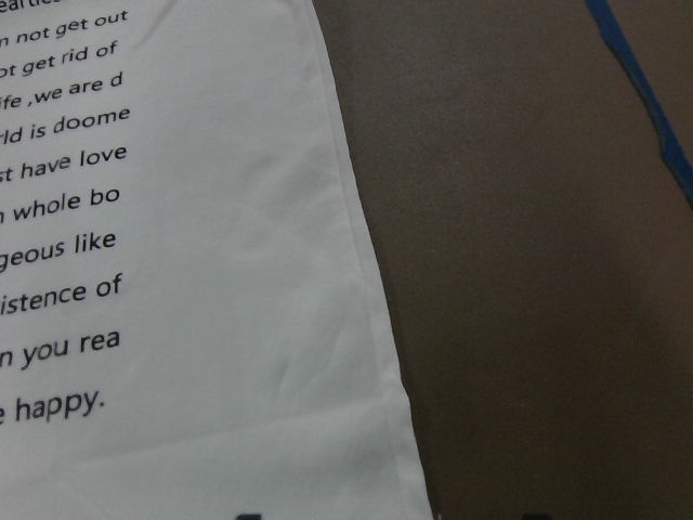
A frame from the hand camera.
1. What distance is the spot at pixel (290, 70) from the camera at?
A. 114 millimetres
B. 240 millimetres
B.
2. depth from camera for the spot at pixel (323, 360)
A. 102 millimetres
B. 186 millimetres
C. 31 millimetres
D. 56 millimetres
B.
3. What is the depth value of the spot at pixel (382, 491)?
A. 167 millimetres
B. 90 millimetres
A.
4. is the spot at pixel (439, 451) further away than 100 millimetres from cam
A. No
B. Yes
B.
